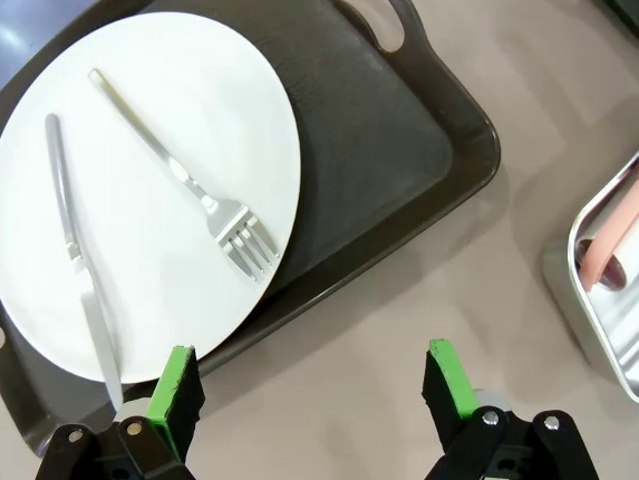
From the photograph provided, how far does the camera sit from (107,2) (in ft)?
0.829

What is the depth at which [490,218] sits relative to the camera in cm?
23.6

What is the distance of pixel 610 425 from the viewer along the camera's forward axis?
21.2 cm

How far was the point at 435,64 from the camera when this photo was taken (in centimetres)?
22.3

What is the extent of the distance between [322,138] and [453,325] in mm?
139

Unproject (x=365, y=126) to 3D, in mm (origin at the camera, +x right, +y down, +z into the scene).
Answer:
(29, -71, 246)

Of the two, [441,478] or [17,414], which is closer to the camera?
[441,478]

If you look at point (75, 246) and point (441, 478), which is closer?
point (441, 478)

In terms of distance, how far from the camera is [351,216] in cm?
24.1

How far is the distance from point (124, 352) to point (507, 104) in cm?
29.7

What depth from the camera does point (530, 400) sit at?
222 millimetres

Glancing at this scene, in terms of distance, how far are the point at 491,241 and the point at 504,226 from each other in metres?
0.014

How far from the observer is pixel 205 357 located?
0.734ft

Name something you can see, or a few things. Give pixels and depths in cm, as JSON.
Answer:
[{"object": "silver fork", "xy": [189, 179], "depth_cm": 23.8}]

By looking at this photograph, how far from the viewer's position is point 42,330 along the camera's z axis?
0.756 ft

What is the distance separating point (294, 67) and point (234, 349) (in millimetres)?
183

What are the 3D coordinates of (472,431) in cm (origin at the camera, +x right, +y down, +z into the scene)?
(3.7, 4.6, 8.6)
